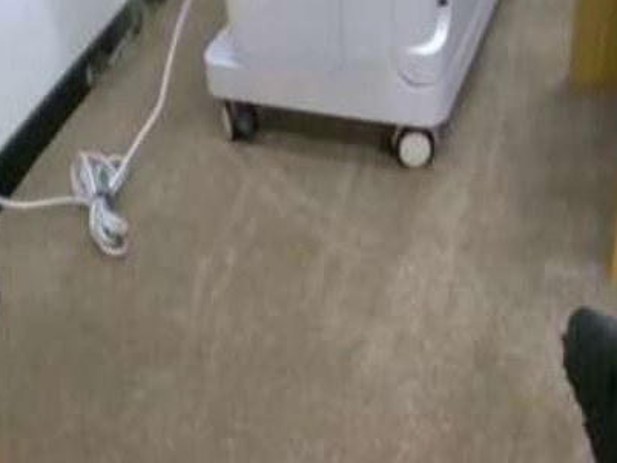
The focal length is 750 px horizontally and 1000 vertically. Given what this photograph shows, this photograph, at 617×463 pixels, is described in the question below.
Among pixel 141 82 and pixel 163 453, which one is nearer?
pixel 163 453

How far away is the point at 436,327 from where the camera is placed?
78.4 cm

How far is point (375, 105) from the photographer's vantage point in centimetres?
94.0

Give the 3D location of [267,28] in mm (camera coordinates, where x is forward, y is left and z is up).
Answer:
(957, 53, 189)

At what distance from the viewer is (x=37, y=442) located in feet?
2.417

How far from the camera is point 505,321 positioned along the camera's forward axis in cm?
78.1

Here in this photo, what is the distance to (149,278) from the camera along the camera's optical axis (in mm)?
887

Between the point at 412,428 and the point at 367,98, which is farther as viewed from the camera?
the point at 367,98

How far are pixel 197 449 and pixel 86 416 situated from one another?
130 millimetres

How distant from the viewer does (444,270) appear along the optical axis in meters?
0.838

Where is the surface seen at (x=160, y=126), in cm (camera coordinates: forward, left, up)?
(111.2, 22.0, 11.8)

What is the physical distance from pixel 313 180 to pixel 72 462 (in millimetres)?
418

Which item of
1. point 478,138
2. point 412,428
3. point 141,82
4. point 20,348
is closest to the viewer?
point 412,428

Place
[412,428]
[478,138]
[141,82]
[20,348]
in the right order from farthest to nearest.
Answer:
1. [141,82]
2. [478,138]
3. [20,348]
4. [412,428]

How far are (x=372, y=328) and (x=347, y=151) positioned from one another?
26.6 cm

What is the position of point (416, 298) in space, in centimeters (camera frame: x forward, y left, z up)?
(81.5, -11.3, -5.4)

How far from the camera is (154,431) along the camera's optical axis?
732 mm

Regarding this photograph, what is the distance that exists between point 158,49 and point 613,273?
2.533 feet

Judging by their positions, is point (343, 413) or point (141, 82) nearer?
point (343, 413)

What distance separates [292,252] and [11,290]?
1.174 feet

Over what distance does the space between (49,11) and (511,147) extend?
2.200 feet

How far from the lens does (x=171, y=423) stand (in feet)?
2.416

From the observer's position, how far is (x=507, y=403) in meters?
0.713
